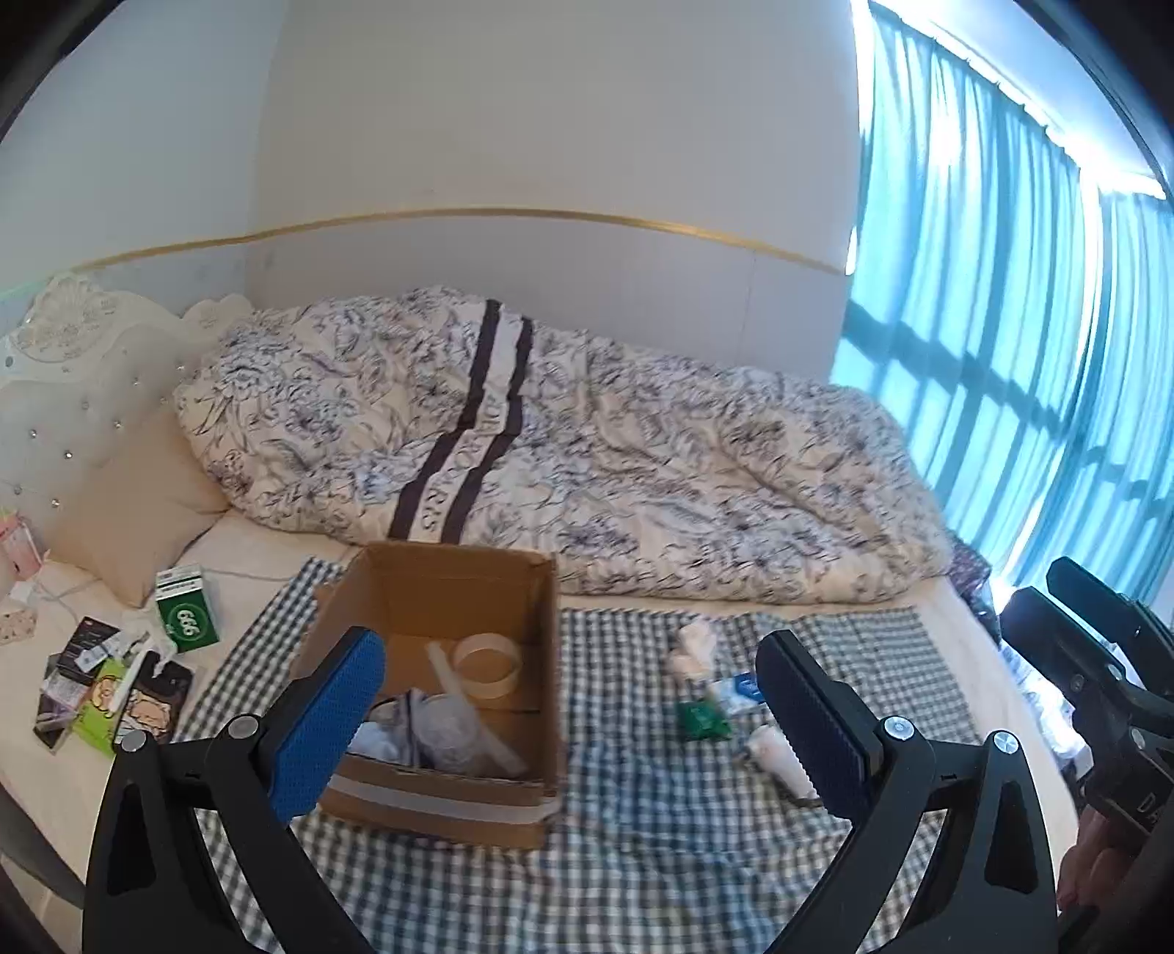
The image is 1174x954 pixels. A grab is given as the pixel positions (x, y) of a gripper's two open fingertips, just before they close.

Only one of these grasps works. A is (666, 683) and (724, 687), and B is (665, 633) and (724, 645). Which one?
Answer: B

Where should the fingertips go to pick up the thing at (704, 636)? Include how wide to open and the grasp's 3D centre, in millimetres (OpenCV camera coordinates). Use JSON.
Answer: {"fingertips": [[662, 650], [718, 660]], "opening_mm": 76, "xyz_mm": [154, 192, 535]}

